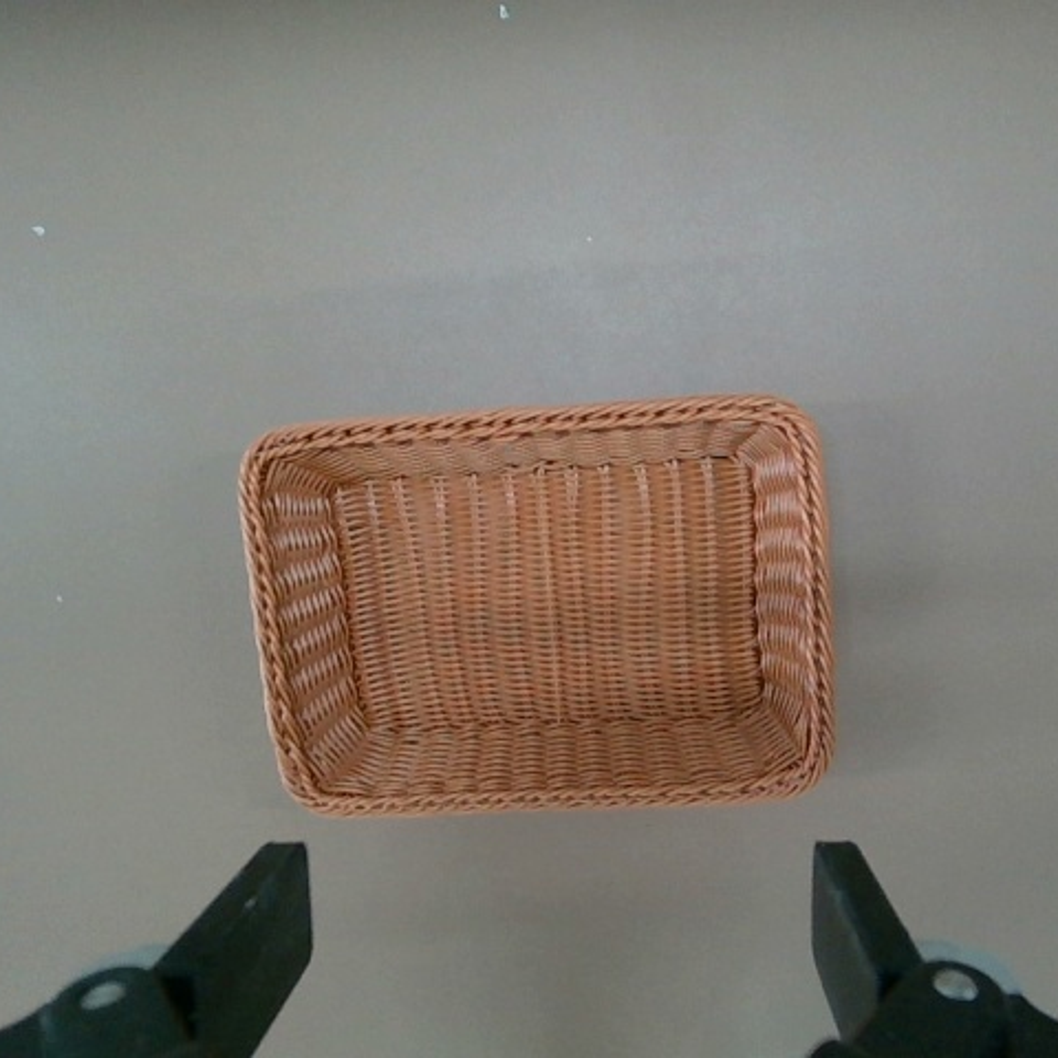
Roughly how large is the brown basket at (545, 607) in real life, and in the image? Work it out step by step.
Actual size ≈ 34.1 cm
Edge pixels: (255, 629), (827, 592)
Apparent size = √((827 - 255)² + (629 - 592)²) = 573 px
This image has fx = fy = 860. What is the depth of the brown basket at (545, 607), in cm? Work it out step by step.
Distance from the camera = focal length × actual size / apparent size = 860 × 34.1 / 573 = 51.2 cm
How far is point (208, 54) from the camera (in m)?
0.530
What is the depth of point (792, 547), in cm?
50.4
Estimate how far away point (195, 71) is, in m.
0.532
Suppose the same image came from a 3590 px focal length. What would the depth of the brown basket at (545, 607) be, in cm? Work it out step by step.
Distance from the camera = focal length × actual size / apparent size = 3590 × 34.1 / 573 = 213.6 cm
